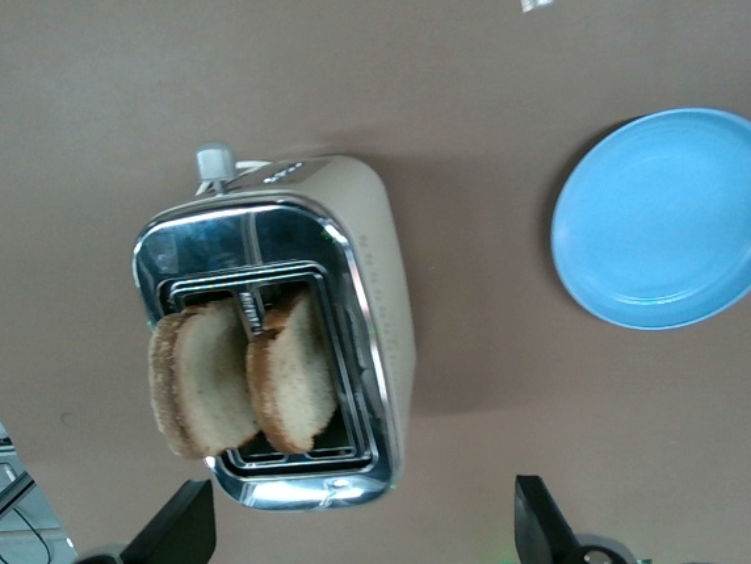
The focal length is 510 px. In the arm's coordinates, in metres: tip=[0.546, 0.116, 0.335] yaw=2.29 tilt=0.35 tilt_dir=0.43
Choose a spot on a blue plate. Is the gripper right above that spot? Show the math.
Blue plate: at (674, 216)
Going straight down, the gripper lands at: (424, 210)
Offset right in the picture ≈ 0.223 m
Offset up in the picture ≈ -0.001 m
Picture right, in the arm's axes = (cos(yaw), sin(yaw)) = (cos(2.29), sin(2.29)) = (-0.659, 0.752)
Picture up, in the arm's axes = (-sin(yaw), cos(yaw)) = (-0.752, -0.659)
Move = offset right * picture right + offset up * picture up = 0.223 * (-0.659, 0.752) + (-0.001) * (-0.752, -0.659) = (-0.146, 0.168) m
New position = tip + move = (0.546, 0.116) + (-0.146, 0.168) = (0.400, 0.284) m
Length of the move = sqrt((-0.146)^2 + 0.168^2) = 0.223 m
Lined up (within 0.02 m)? 0.223 >= 0.02, so no
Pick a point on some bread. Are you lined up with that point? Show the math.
Bread: at (201, 401)
Going straight down, the gripper lands at: (424, 210)
Offset right in the picture ≈ -0.129 m
Offset up in the picture ≈ -0.065 m
Picture right, in the arm's axes = (cos(yaw), sin(yaw)) = (cos(2.29), sin(2.29)) = (-0.659, 0.752)
Picture up, in the arm's axes = (-sin(yaw), cos(yaw)) = (-0.752, -0.659)
Move = offset right * picture right + offset up * picture up = -0.129 * (-0.659, 0.752) + (-0.065) * (-0.752, -0.659) = (0.134, -0.054) m
New position = tip + move = (0.546, 0.116) + (0.134, -0.054) = (0.680, 0.062) m
Length of the move = sqrt(0.134^2 + (-0.054)^2) = 0.144 m
Lined up (within 0.02 m)? 0.144 >= 0.02, so no
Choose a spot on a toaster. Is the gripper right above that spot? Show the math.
Toaster: at (268, 229)
Going straight down, the gripper lands at: (424, 210)
Offset right in the picture ≈ -0.085 m
Offset up in the picture ≈ 0.037 m, ignoring height (the point only appears below the landing spot because of the viewpoint)
Picture right, in the arm's axes = (cos(yaw), sin(yaw)) = (cos(2.29), sin(2.29)) = (-0.659, 0.752)
Picture up, in the arm's axes = (-sin(yaw), cos(yaw)) = (-0.752, -0.659)
Move = offset right * picture right + offset up * picture up = -0.085 * (-0.659, 0.752) + 0.037 * (-0.752, -0.659) = (0.028, -0.088) m
New position = tip + move = (0.546, 0.116) + (0.028, -0.088) = (0.574, 0.028) m
Length of the move = sqrt(0.028^2 + (-0.088)^2) = 0.092 m
Lined up (within 0.02 m)? 0.092 >= 0.02, so no
